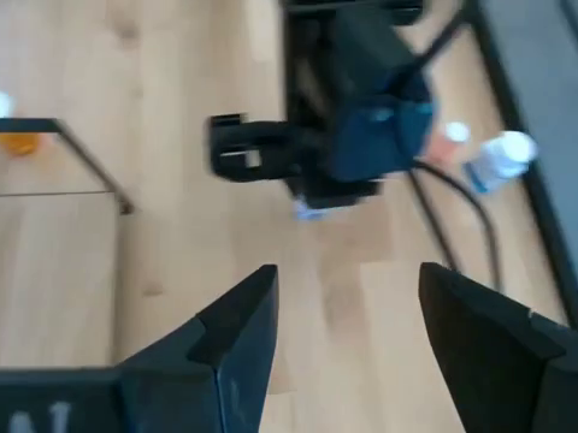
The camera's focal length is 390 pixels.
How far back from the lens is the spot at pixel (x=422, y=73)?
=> About 178 millimetres
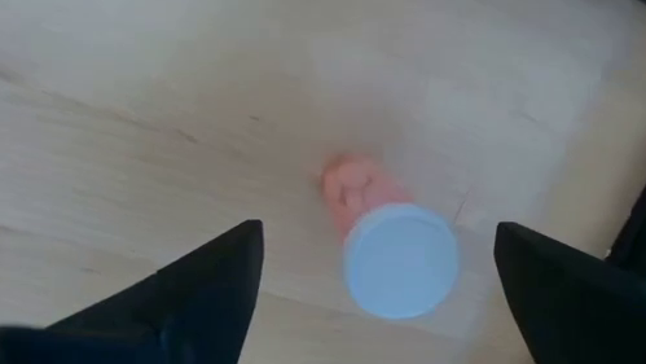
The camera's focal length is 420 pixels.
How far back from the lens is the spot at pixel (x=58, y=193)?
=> About 138 millimetres
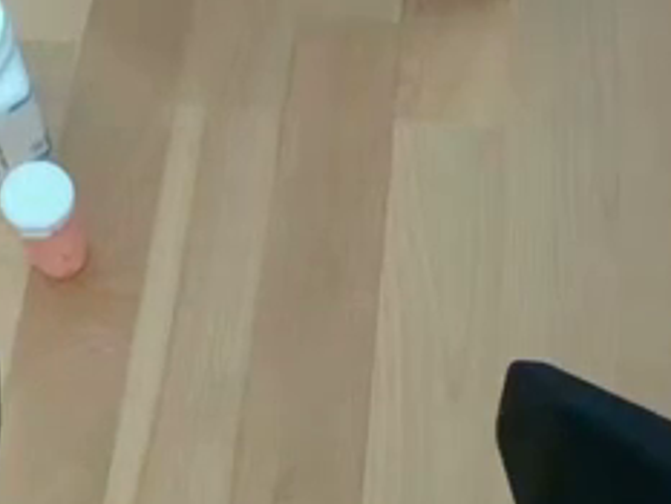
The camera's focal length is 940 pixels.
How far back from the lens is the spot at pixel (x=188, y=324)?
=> About 368 millimetres
